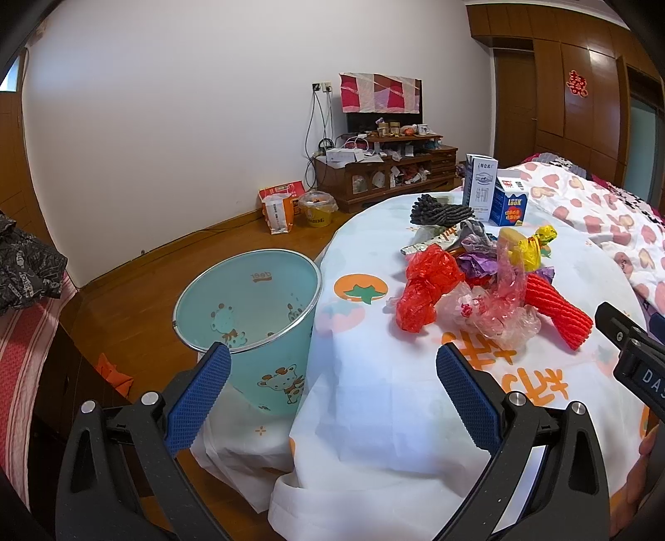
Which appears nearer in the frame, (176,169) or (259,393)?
(259,393)

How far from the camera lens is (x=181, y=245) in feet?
5.950

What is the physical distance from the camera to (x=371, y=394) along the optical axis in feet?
0.674

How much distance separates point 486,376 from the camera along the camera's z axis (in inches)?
3.01

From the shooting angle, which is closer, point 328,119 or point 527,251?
point 527,251

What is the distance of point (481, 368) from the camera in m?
0.198

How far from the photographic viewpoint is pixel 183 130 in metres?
1.432

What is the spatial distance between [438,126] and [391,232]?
2986mm

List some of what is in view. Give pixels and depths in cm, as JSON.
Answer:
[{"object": "light blue bin", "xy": [249, 308], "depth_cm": 46.9}, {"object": "wooden TV cabinet", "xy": [382, 174], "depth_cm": 197.9}]

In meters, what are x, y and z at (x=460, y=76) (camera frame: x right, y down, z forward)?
(1.698, -2.606, 2.329)

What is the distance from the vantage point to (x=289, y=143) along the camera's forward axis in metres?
1.907

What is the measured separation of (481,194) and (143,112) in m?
2.068

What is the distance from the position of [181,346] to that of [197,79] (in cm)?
179.2

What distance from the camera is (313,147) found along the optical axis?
6.642ft

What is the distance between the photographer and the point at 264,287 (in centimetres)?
46.0

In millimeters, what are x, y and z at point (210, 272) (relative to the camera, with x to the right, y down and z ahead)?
(-207, -2, 402)

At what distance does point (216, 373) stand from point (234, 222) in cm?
208.9

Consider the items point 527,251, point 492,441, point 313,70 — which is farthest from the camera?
point 313,70
